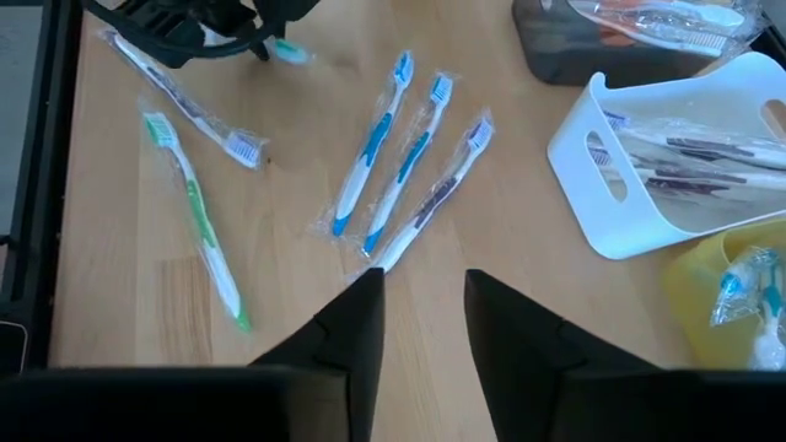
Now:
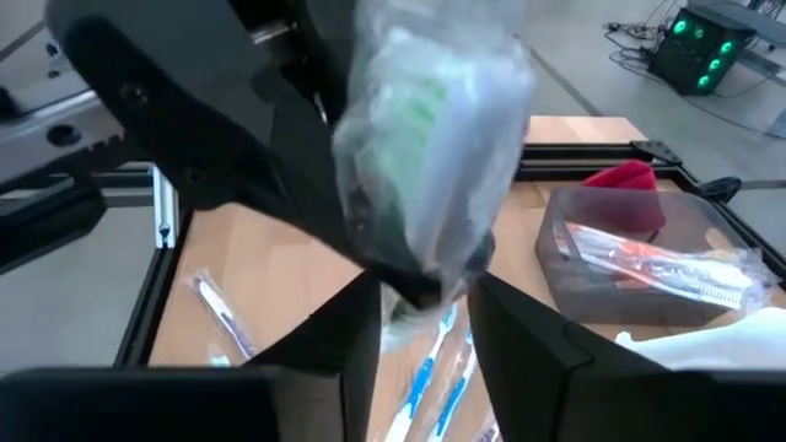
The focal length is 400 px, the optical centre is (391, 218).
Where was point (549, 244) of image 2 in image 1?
[530, 1]
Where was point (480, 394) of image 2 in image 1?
[445, 147]
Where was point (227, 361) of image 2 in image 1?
[164, 118]
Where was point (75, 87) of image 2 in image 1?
out of view
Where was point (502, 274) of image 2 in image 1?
[473, 34]
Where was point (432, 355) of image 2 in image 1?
[391, 110]
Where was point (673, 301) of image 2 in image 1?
[652, 54]
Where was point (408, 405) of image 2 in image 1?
[365, 156]
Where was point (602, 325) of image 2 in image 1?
[574, 87]
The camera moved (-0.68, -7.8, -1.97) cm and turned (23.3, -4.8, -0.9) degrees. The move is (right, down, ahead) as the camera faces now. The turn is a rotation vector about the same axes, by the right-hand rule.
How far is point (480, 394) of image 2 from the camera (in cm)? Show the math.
Match in image 1: (445, 147)
Lens distortion: small
Corrected for the turn = (445, 147) rotated by (-23.3, 4.8, 0.9) degrees = (481, 314)
Parallax in y = 314 − 394 = -80 px
Pixels from centre = 314 − 218 = 96 px
Depth = (focal length × move down − pixels from centre × move ahead) ÷ parallax = (400 × (-7.8) − 96 × (-1.97)) ÷ (-80) = (-3120 − (-189.12)) ÷ (-80) = -2930.88 ÷ (-80) = 36.6 cm
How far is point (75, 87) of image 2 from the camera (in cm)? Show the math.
Match in image 1: out of view, so can't triangulate
Depth ≈ 9.6 cm
